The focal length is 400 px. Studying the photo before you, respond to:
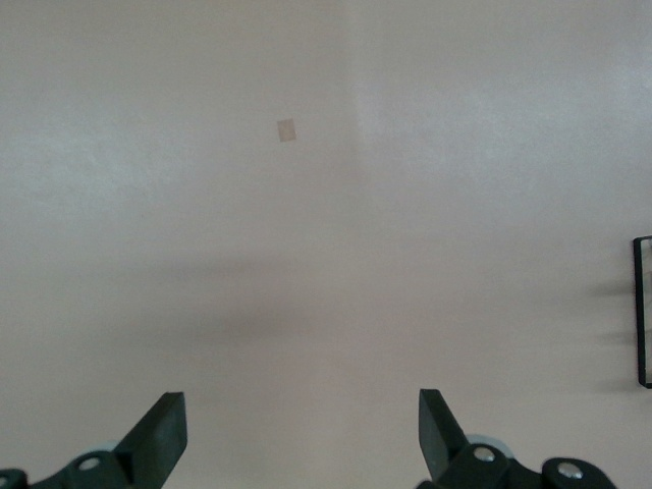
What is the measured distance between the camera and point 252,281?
59.9 centimetres

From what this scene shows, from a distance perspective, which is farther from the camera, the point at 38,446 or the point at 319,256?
the point at 38,446

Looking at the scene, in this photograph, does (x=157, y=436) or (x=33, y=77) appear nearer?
(x=157, y=436)

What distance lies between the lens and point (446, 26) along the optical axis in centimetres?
52.7

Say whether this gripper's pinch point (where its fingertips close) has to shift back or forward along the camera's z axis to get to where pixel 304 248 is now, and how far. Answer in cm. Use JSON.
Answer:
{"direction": "forward", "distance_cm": 42.2}

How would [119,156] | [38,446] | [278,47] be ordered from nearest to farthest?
1. [278,47]
2. [119,156]
3. [38,446]

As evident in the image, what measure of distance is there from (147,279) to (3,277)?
0.770 ft

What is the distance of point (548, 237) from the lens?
22.17 inches

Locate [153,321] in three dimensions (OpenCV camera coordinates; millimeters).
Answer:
(-277, 114, 618)

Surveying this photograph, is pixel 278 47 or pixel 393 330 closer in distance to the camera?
pixel 278 47

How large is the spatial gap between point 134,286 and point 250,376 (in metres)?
0.228

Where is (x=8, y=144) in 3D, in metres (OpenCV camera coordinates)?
(-0.480, -0.157, 0.586)

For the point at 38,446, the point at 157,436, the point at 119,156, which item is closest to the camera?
the point at 157,436

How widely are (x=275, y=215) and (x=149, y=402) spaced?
37.4 centimetres

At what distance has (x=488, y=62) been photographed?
1.744 ft

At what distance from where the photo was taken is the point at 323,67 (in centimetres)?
54.4

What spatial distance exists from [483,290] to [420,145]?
23.2cm

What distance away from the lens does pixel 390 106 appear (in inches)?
21.57

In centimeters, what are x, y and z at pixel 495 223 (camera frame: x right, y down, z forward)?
(23.9, -3.6, 56.5)

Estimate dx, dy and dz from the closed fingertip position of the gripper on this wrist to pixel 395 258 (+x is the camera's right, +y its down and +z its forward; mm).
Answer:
(108, -49, 416)

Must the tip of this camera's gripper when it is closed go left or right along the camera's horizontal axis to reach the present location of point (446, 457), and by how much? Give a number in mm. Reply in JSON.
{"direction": "right", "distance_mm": 45}

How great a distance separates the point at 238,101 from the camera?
558mm

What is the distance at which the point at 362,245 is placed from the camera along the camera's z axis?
0.581m

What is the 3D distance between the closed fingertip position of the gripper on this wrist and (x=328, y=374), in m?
0.469

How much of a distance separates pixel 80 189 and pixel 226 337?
1.030 ft

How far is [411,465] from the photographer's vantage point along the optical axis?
62.9 cm

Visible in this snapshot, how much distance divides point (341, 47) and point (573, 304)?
0.495 m
